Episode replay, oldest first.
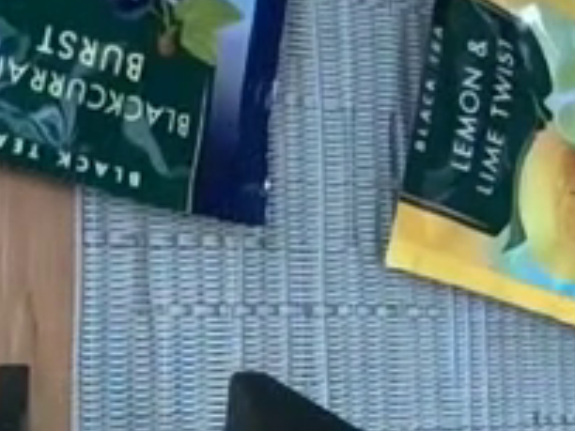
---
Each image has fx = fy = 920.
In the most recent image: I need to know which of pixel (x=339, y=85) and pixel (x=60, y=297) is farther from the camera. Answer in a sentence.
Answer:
Between pixel (x=60, y=297) and pixel (x=339, y=85), the one that lies farther from the camera is pixel (x=339, y=85).
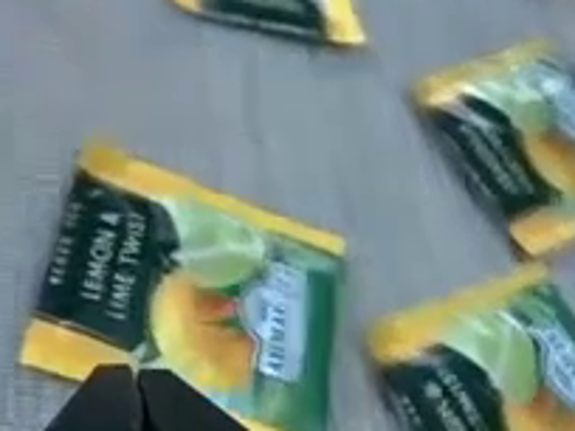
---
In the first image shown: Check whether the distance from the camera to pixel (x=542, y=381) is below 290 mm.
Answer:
yes
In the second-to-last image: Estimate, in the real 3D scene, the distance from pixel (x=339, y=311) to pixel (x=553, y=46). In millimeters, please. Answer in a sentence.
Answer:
Pixel (x=553, y=46) lies at a distance from pixel (x=339, y=311) of about 73 mm.
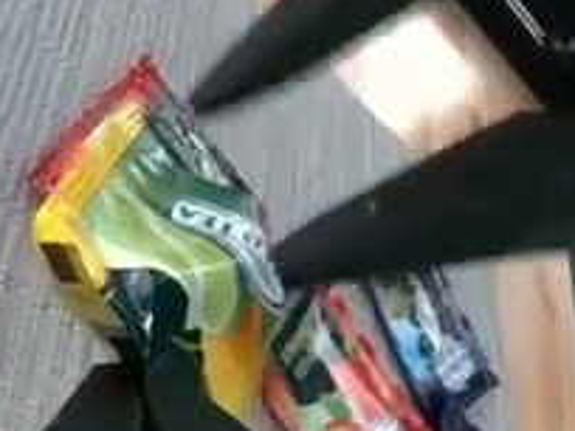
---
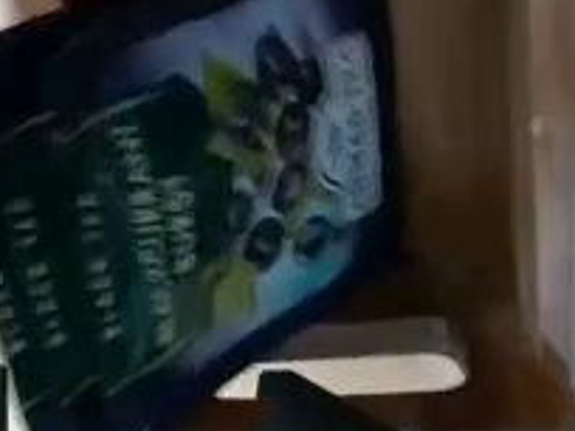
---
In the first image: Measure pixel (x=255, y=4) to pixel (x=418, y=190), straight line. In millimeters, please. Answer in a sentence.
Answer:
Pixel (x=255, y=4) and pixel (x=418, y=190) are 44 mm apart.
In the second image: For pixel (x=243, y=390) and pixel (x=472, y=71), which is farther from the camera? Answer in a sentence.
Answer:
Between pixel (x=243, y=390) and pixel (x=472, y=71), the one lying at greater depth is pixel (x=472, y=71).
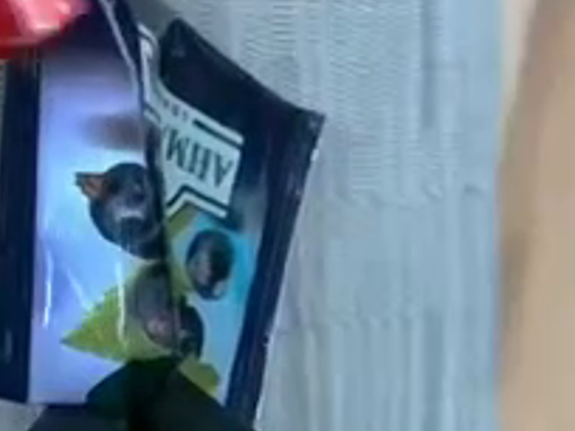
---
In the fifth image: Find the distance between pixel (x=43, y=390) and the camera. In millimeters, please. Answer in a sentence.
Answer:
The camera sees pixel (x=43, y=390) at a depth of 92 mm.
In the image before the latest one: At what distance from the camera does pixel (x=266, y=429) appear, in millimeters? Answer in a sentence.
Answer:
Seen from the camera, pixel (x=266, y=429) lies at a depth of 102 mm.
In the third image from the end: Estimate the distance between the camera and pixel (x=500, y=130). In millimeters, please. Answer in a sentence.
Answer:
In camera coordinates, pixel (x=500, y=130) has a depth of 186 mm.
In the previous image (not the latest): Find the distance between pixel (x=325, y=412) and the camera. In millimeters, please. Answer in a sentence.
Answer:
The camera's distance to pixel (x=325, y=412) comes out to 95 mm.
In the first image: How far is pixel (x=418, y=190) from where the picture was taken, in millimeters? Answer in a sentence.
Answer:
Relative to the camera, pixel (x=418, y=190) sits at a depth of 167 mm.
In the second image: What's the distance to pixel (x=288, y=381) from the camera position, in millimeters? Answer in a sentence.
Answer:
The depth of pixel (x=288, y=381) is 223 mm.
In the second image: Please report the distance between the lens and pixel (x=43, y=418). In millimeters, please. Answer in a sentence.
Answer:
Pixel (x=43, y=418) lies at roughly 188 mm from the camera.
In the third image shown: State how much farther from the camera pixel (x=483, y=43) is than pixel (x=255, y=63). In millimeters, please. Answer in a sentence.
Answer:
The camera's distance to pixel (x=483, y=43) is greater than its distance to pixel (x=255, y=63) by 410 mm.
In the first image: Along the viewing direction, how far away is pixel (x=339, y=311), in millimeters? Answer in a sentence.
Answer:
From where the picture was taken, pixel (x=339, y=311) is about 156 mm away.
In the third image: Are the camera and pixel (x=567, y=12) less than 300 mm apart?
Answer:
yes
